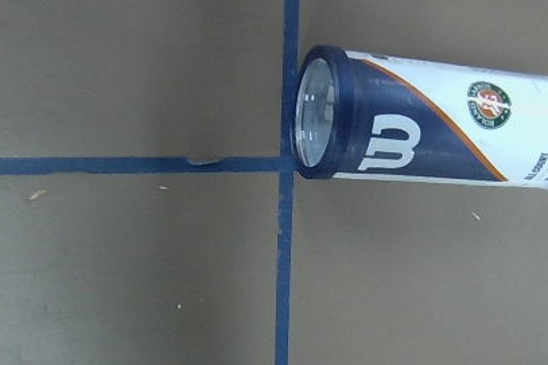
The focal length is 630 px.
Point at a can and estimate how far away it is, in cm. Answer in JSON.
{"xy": [376, 117], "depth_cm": 34.1}
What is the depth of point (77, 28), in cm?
35.4
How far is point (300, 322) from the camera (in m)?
0.443
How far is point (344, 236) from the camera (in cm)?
43.7
